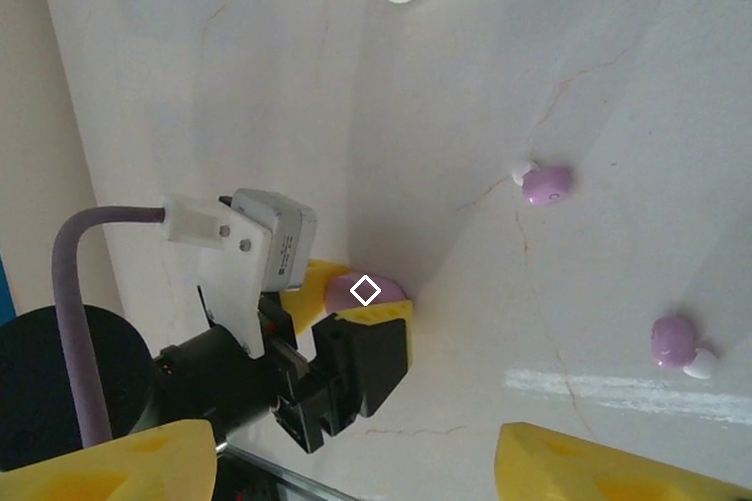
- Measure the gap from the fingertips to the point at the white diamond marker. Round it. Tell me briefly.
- Around 0.21 meters, I'd say.
